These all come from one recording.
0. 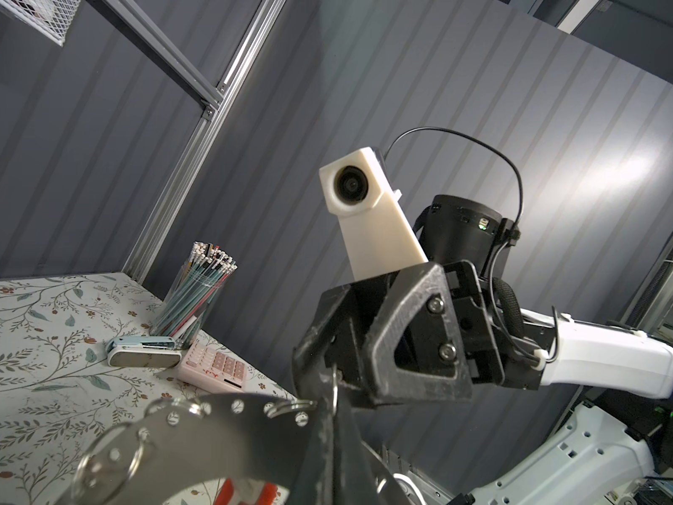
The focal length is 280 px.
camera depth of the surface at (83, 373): 38.8cm
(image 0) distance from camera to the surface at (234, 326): 69.8cm
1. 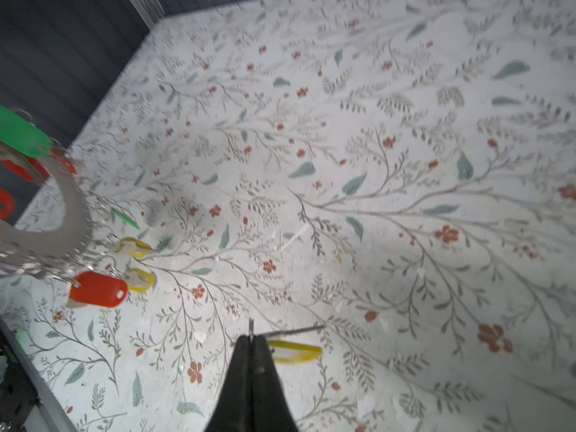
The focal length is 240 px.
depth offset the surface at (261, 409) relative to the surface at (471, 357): -13.8cm
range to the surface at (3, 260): 11.8cm
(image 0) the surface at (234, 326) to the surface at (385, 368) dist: 67.4cm
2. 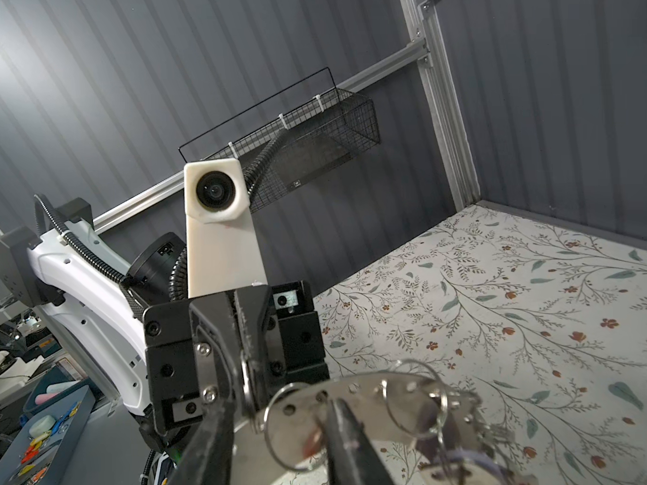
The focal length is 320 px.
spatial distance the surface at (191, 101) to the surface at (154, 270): 51.9cm
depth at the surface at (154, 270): 24.0cm
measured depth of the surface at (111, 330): 38.9cm
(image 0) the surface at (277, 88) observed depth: 68.9cm
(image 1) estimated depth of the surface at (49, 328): 30.0cm
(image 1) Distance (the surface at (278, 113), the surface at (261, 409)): 34.0cm
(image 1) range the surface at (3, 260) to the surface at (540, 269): 36.2cm
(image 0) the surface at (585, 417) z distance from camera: 34.8cm
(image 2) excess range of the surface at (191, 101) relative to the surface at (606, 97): 10.9cm
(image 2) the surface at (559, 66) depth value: 55.8cm
